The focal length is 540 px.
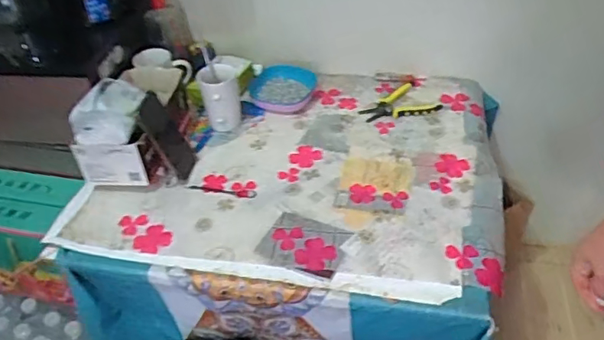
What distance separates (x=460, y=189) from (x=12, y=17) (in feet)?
3.065

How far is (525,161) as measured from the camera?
4.186 ft

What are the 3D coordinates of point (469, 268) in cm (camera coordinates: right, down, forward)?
(24.9, 14.7, 80.1)

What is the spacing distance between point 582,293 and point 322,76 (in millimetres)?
718

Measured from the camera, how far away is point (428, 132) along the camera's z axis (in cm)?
103.8

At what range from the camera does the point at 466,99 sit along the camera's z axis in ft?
3.679

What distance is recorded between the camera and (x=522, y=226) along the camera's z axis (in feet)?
4.307

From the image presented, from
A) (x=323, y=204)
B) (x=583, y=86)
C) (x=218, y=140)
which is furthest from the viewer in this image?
(x=583, y=86)

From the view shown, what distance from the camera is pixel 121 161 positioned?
90.4cm

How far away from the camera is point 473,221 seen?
867 mm

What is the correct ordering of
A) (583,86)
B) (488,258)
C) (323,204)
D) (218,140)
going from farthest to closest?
(583,86) > (218,140) > (323,204) > (488,258)

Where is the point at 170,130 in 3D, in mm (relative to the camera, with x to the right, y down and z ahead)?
(-248, -74, 1012)

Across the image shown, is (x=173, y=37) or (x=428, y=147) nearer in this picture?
(x=428, y=147)

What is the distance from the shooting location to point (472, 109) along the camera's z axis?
1093mm

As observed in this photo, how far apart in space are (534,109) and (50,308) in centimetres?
115.5

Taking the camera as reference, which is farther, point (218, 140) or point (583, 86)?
point (583, 86)

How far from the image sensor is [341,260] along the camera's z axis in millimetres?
819

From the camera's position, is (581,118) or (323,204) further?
(581,118)

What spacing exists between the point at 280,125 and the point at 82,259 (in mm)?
445

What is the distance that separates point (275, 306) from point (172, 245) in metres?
0.195

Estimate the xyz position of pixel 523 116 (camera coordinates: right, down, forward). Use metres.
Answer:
(0.503, -0.121, 1.219)

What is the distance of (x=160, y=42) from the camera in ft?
3.688

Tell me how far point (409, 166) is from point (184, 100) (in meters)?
0.469
